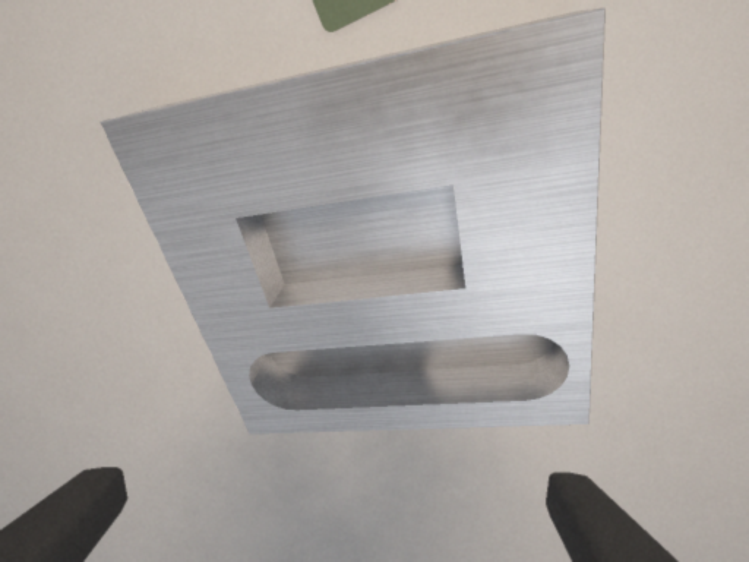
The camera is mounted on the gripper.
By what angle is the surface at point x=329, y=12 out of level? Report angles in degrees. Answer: 0°.
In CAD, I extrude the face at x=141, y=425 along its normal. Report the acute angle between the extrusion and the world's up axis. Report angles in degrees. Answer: 0°.
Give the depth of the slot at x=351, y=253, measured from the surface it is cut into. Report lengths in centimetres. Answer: 1.9 cm.
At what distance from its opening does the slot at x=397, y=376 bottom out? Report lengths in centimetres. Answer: 2.3 cm.
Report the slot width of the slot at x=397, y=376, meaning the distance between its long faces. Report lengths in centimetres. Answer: 3.5 cm.
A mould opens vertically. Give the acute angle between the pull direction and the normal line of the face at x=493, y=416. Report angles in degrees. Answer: 0°.
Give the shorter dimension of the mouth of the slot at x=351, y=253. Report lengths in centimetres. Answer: 4.0 cm.
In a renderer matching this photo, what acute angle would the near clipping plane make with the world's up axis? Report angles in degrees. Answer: 59°.
